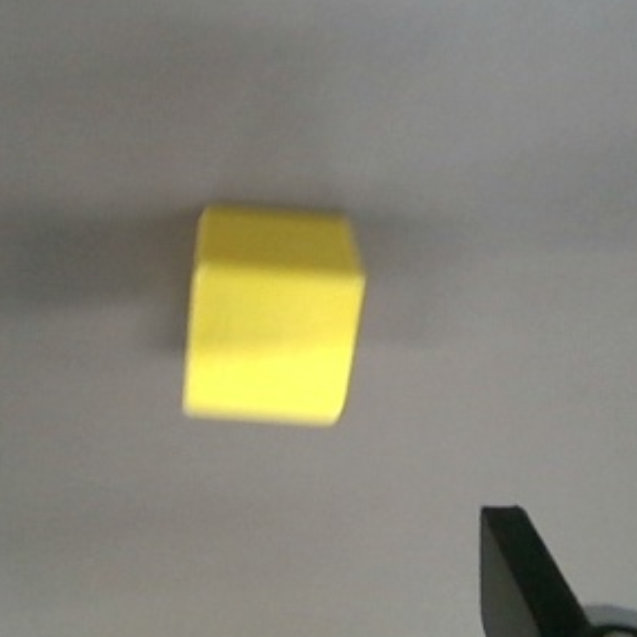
- Depth to the yellow block, please.
[A] 0.395 meters
[B] 0.159 meters
[C] 0.250 meters
[D] 0.101 meters
- C
- is the yellow block thinner than 0.06 meters across
[A] No
[B] Yes
- B
